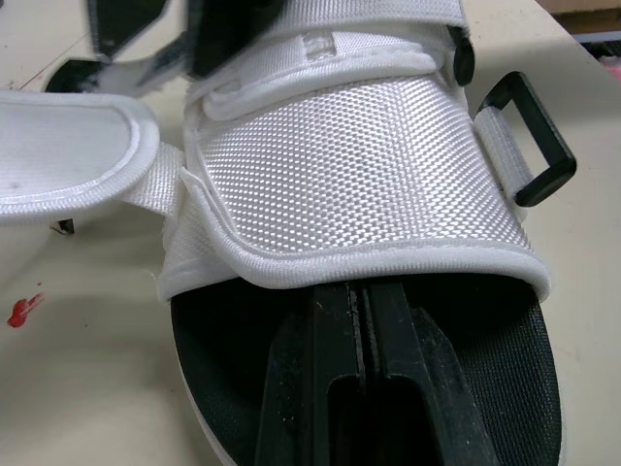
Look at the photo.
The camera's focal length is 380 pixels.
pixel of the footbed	column 495, row 369
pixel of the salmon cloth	not found
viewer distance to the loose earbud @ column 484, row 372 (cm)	no loose earbud visible
